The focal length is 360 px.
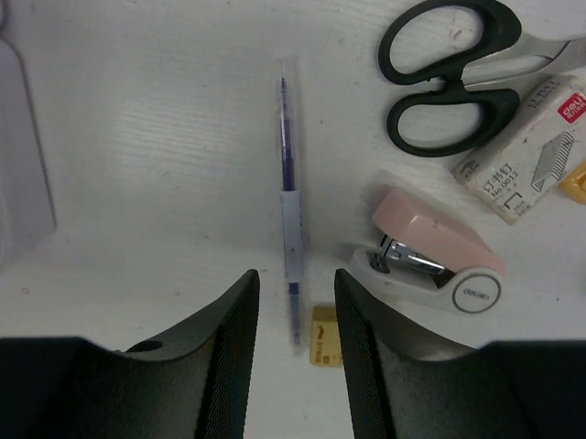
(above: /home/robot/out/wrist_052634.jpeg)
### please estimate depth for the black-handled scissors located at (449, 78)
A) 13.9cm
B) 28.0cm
A

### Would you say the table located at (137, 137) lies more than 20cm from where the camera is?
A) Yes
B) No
B

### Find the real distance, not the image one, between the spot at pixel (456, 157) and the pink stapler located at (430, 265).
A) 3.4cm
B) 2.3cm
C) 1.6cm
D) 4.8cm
D

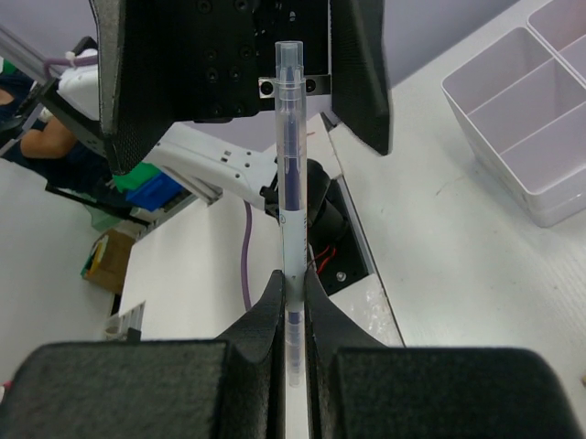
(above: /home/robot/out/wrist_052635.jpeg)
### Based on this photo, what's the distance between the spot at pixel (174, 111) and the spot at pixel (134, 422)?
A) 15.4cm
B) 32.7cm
A

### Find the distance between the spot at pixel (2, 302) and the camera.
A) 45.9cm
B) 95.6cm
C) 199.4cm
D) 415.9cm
C

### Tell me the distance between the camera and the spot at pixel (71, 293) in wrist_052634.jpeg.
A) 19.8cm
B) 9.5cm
A

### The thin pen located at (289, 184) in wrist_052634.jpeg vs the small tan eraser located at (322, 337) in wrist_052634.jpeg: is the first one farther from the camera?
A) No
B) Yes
A

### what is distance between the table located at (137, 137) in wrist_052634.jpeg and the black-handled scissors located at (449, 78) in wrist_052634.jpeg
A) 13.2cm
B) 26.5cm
A

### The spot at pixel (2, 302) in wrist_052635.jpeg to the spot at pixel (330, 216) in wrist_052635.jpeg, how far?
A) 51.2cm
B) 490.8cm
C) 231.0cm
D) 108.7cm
C

